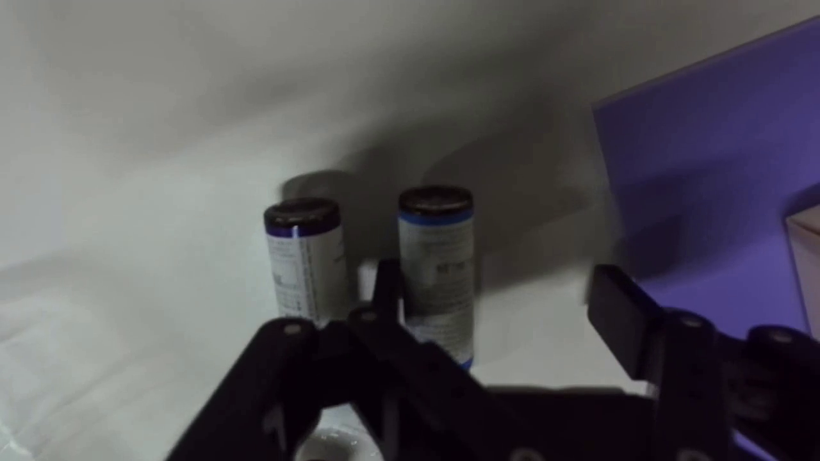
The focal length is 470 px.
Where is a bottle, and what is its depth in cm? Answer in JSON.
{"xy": [439, 275], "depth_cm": 14.3}
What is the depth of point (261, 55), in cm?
14.6
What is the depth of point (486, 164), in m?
0.16
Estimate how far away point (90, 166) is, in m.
0.16
